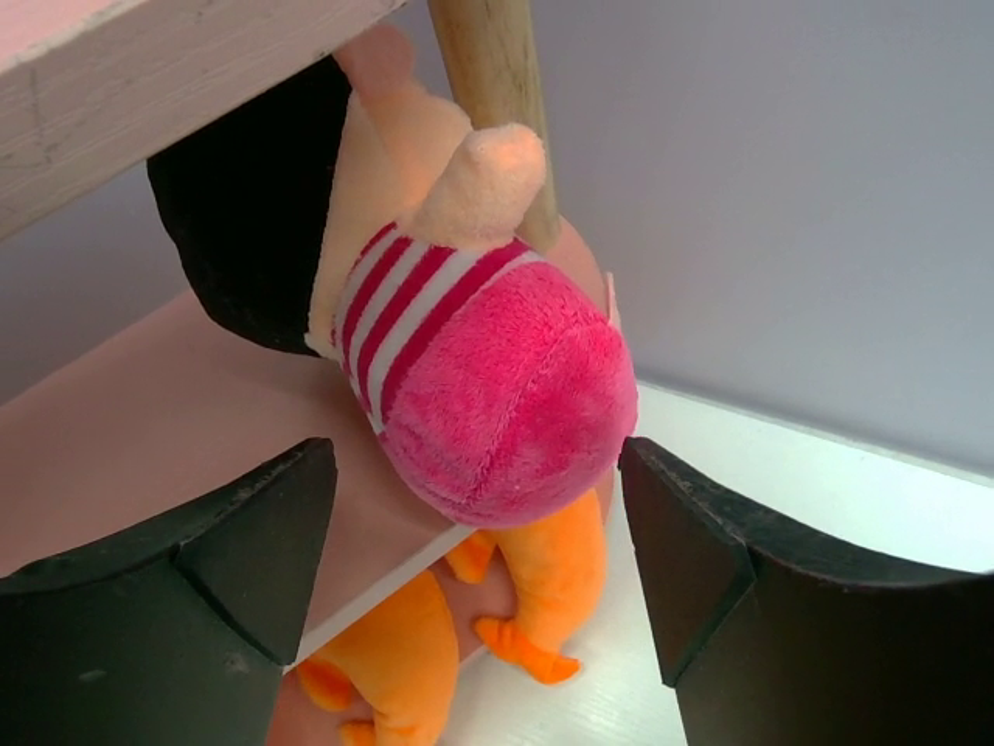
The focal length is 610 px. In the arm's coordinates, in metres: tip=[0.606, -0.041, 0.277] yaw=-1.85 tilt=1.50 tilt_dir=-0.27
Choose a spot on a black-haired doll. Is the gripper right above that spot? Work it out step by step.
Black-haired doll: pixel (482, 373)
Where the gripper would land: (477, 448)
Error right in the picture ~ 0.005 m
Error up in the picture ~ 0.008 m
Picture right, in the arm's axes = (cos(yaw), sin(yaw)) = (cos(-1.85), sin(-1.85)) = (-0.276, -0.961)
Picture up, in the arm's axes = (-sin(yaw), cos(yaw)) = (0.961, -0.276)
Move = error right * picture right + error up * picture up = 0.005 * (-0.276, -0.961) + 0.008 * (0.961, -0.276) = (0.006, -0.007) m
Target = tip + move = (0.606, -0.041) + (0.006, -0.007) = (0.612, -0.048) m
Length of the move = sqrt(0.006**2 + (-0.007)**2) = 0.009 m
Lined up (within 0.02 m)? 0.009 < 0.02, so yes
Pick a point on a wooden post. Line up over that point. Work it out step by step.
Wooden post: pixel (490, 70)
Where the gripper would land: (477, 448)
Error right in the picture ~ 0.010 m
Error up in the picture ~ 0.101 m
Picture right, in the arm's axes = (cos(yaw), sin(yaw)) = (cos(-1.85), sin(-1.85)) = (-0.276, -0.961)
Picture up, in the arm's axes = (-sin(yaw), cos(yaw)) = (0.961, -0.276)
Move = error right * picture right + error up * picture up = 0.010 * (-0.276, -0.961) + 0.101 * (0.961, -0.276) = (0.094, -0.037) m
Target = tip + move = (0.606, -0.041) + (0.094, -0.037) = (0.700, -0.078) m
Length of the move = sqrt(0.094**2 + (-0.037)**2) = 0.101 m
Lined up already (within 0.02 m)? 0.101 >= 0.02, so no
